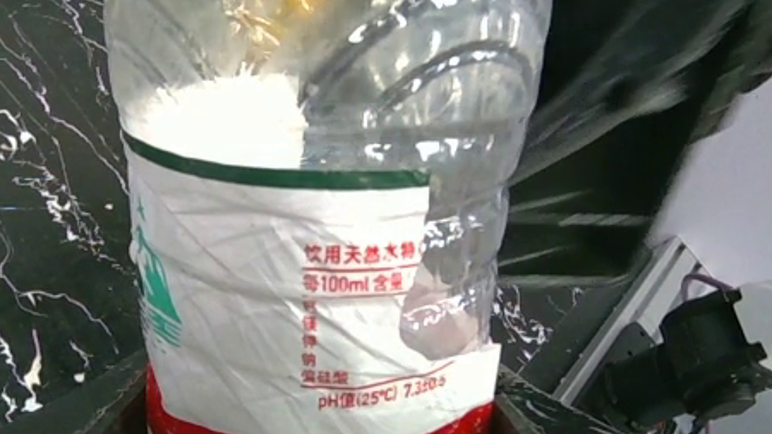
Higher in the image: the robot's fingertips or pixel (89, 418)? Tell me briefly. In the image, the robot's fingertips appear higher than pixel (89, 418).
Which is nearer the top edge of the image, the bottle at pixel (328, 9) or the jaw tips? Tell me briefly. The bottle at pixel (328, 9) is closer to the top edge than the jaw tips.
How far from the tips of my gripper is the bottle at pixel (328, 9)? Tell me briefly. The separation between the fingertips and the bottle at pixel (328, 9) measures 3.6 inches.
